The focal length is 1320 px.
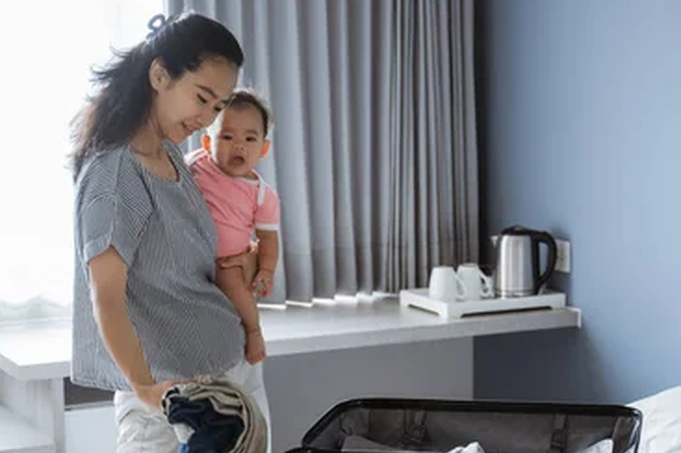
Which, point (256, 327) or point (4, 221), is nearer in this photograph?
point (256, 327)

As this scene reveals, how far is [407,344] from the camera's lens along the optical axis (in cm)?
392

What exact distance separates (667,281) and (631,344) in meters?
0.24

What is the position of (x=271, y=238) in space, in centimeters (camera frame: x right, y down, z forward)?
(-15, 3, 289)

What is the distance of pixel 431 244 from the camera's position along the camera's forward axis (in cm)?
400

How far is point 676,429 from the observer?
8.64ft

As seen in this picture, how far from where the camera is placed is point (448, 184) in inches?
157

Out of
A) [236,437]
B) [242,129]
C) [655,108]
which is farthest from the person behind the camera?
[655,108]

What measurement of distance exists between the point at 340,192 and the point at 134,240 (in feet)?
5.26

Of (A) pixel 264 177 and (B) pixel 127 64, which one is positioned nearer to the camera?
(B) pixel 127 64

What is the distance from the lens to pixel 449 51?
397cm

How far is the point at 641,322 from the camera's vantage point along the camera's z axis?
3443 mm

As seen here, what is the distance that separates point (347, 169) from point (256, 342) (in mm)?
1295

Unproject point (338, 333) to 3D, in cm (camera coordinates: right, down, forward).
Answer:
(0, 28, 342)

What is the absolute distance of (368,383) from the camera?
3.90 m

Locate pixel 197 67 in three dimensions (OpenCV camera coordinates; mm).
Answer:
(-255, -284, 2390)

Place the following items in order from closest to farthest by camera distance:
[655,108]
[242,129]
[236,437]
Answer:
1. [236,437]
2. [242,129]
3. [655,108]

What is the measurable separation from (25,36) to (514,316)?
1.51m

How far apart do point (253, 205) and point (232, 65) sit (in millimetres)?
496

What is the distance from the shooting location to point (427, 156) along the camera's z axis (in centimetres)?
396

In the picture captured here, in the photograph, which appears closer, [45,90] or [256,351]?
[256,351]

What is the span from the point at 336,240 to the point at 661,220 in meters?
1.02

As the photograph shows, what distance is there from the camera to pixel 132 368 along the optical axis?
7.50 feet
